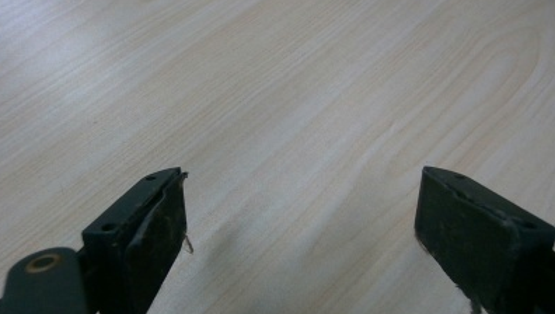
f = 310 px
closest to cam between the surface at (429, 140) and the surface at (222, 21)? The surface at (429, 140)
Distance from camera: which is greater, the surface at (49, 59) or the surface at (461, 243)? The surface at (49, 59)
Of the two, the surface at (437, 163) and the surface at (362, 41), which is closest to the camera? The surface at (437, 163)
how far is it the surface at (49, 59) to the surface at (522, 163) 24.7 cm
what depth is the surface at (522, 163) at 13.5 cm
